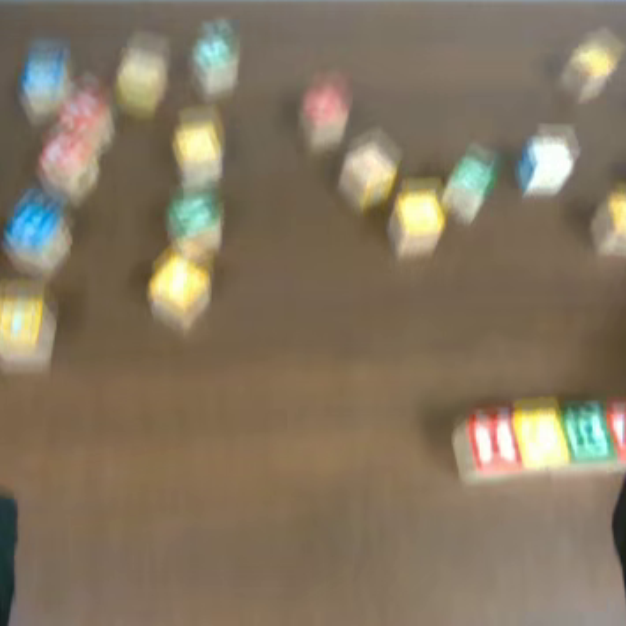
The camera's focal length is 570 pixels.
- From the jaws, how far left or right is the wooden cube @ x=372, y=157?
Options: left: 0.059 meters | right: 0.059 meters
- right: 0.059 meters
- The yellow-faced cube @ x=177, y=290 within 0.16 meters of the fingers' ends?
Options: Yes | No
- No
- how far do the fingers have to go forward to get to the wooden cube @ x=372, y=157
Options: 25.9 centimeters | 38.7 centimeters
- 38.7 centimeters
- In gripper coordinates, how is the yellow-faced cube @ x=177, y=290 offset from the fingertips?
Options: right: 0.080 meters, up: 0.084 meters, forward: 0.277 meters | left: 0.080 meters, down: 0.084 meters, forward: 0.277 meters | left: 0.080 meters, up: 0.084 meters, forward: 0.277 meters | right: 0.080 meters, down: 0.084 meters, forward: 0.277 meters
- left: 0.080 meters, down: 0.084 meters, forward: 0.277 meters
